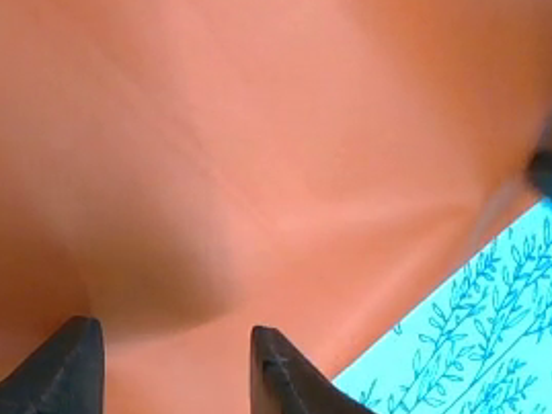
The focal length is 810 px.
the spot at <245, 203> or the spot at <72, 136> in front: the spot at <72, 136>
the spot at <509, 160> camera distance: 20.7 cm
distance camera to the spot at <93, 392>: 13.9 cm
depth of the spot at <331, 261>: 18.1 cm
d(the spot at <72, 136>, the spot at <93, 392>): 4.5 cm
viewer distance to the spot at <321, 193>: 17.3 cm
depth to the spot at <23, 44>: 12.7 cm
